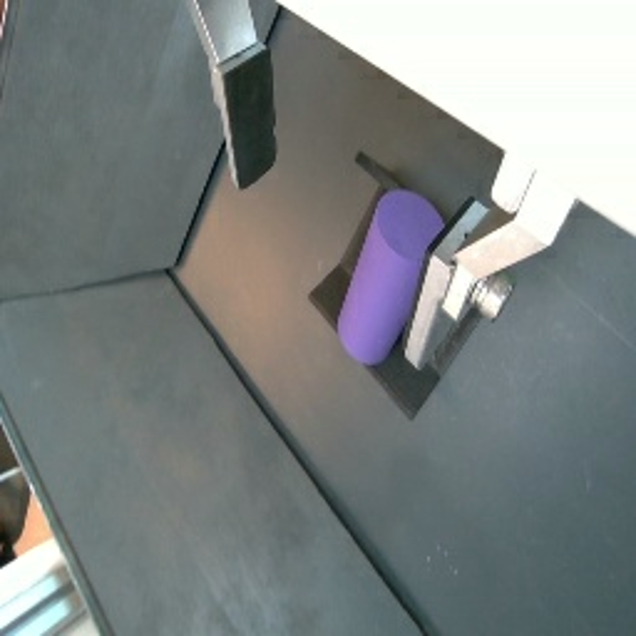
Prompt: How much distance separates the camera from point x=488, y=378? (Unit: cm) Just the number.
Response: 31.7

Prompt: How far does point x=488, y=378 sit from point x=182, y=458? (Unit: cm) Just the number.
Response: 29.8

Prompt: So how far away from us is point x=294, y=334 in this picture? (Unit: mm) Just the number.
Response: 403

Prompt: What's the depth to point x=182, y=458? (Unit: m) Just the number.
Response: 0.398

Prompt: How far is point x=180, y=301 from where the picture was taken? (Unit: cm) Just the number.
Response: 46.4

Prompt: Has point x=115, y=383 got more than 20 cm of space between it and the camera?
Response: Yep

